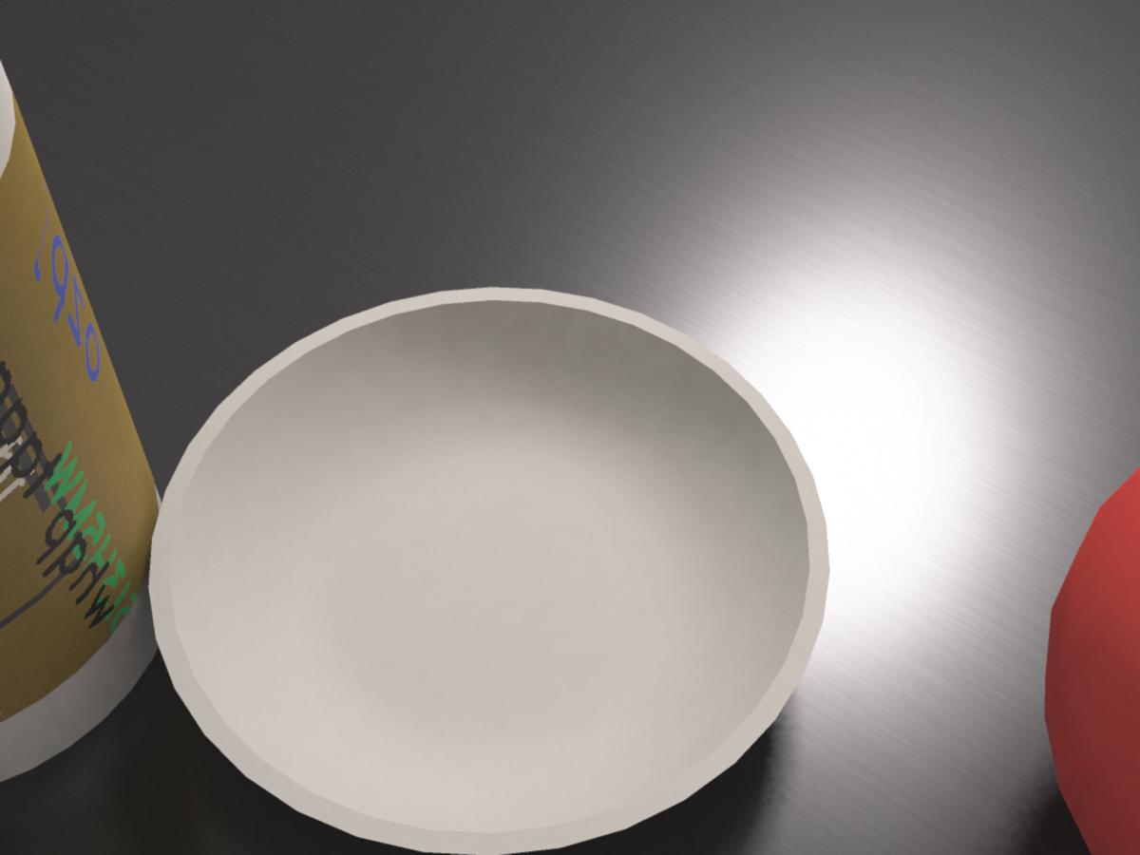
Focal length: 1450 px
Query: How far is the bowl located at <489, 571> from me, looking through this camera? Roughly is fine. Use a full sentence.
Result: The distance from the camera to the bowl located at <489, 571> comes out to 0.23 m.
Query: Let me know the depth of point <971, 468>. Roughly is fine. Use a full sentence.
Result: In camera coordinates, point <971, 468> has a depth of 0.25 m.
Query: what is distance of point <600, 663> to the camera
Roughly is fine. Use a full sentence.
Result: The photo places point <600, 663> at a depth of 0.22 m.
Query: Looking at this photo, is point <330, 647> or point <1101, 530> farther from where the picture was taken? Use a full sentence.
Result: Given point <330, 647> and point <1101, 530>, the farther one from the lens is point <330, 647>.
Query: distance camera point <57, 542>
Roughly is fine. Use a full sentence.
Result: Point <57, 542> appears at a camera distance of 0.19 m.
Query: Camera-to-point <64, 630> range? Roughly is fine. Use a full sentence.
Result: Point <64, 630> lies at roughly 0.20 m from the camera.
